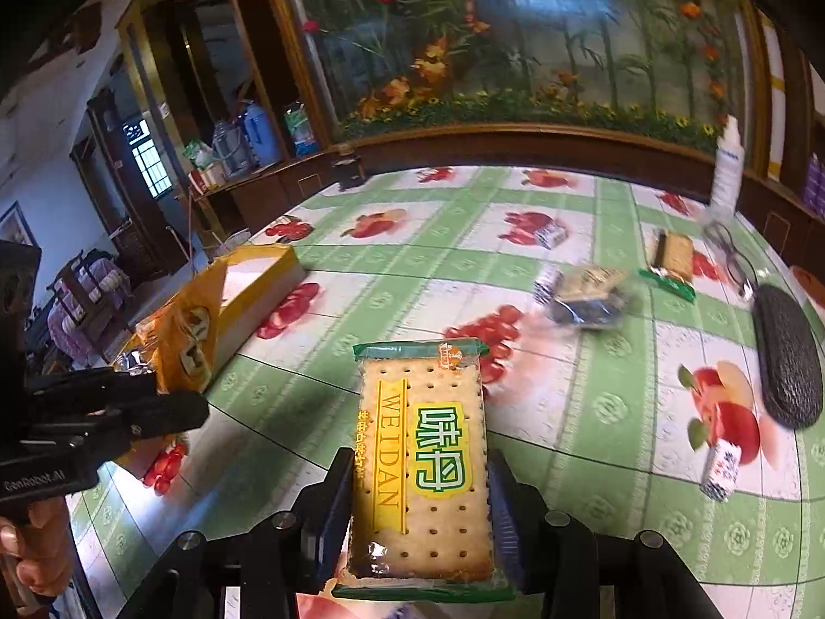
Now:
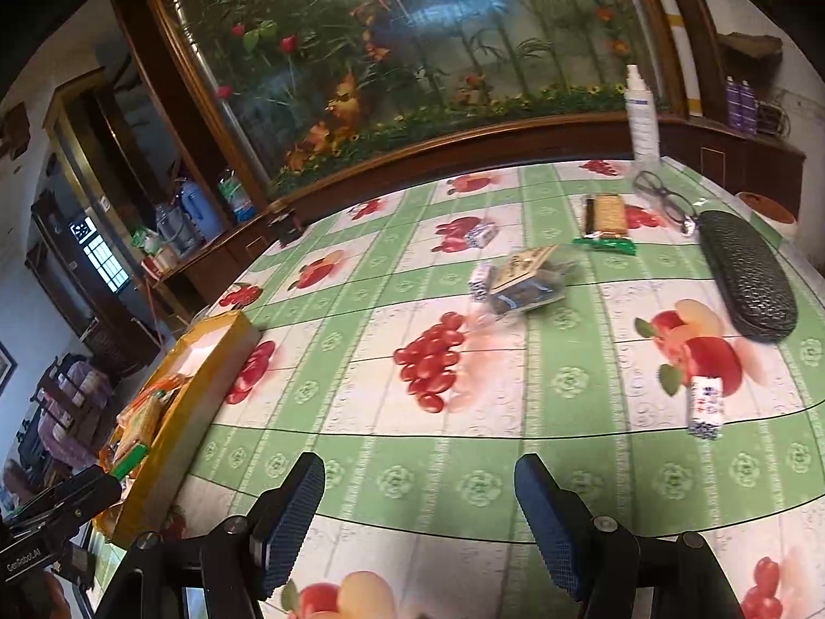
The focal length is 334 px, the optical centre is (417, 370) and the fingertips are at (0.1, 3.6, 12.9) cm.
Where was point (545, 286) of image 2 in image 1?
[609, 309]
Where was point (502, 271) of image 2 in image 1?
[570, 281]
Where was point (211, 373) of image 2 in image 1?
[248, 302]
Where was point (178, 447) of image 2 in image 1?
[198, 371]
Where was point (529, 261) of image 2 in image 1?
[600, 281]
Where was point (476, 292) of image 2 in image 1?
[539, 294]
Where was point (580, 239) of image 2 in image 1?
[646, 272]
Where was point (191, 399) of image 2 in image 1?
[223, 325]
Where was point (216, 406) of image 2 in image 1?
[245, 337]
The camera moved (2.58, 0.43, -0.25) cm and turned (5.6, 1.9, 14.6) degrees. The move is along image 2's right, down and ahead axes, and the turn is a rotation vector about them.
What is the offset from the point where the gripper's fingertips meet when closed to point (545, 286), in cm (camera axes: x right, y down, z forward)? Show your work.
In image 1: (609, 309)
Lens distortion: too large to triangulate
Depth by eye ≈ 20.3 cm
Right of the camera ≈ 8.4 cm
Down from the camera ≈ -5.5 cm
Offset = (right, down, depth) − fingertips = (8.4, -5.5, 20.3) − (0.1, 3.6, 12.9) = (8.3, -9.1, 7.4) cm
Is that point where the fingertips would close? no
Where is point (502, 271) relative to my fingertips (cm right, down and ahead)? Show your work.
In image 1: (570, 281)
Lens distortion: too large to triangulate
Depth by eye ≈ 22.7 cm
Right of the camera ≈ 6.1 cm
Down from the camera ≈ -7.1 cm
Offset = (right, down, depth) − fingertips = (6.1, -7.1, 22.7) − (0.1, 3.6, 12.9) = (6.0, -10.7, 9.8) cm
Is that point where the fingertips would close? no
